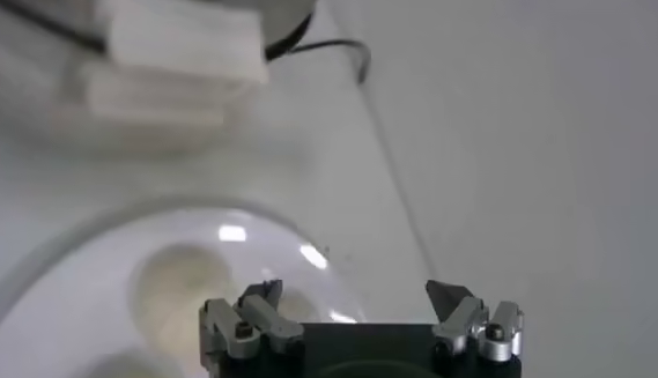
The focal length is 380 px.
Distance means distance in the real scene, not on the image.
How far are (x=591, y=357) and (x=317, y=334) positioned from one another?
0.36 m

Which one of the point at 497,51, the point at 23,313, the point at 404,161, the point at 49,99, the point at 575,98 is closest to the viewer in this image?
the point at 23,313

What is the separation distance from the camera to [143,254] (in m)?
0.31

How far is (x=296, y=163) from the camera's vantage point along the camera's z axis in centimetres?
42.9

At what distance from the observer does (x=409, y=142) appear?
21.34 inches

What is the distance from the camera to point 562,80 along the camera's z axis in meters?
0.38

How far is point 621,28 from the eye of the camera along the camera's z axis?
33.9 centimetres

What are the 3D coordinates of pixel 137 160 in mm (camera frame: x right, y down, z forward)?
(-171, -26, 342)

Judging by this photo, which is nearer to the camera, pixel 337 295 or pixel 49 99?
pixel 49 99

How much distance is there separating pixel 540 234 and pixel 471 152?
0.426 feet

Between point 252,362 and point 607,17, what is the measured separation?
1.377 feet

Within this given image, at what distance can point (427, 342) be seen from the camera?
151 millimetres

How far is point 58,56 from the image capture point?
33.7 cm

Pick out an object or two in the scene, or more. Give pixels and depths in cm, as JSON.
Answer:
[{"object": "plate", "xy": [32, 330], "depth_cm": 25.4}]

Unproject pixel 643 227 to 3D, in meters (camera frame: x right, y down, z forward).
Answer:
(0.285, 0.035, 0.331)

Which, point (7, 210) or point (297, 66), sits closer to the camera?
point (7, 210)

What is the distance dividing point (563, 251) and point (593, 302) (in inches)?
2.19

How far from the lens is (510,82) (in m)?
0.43
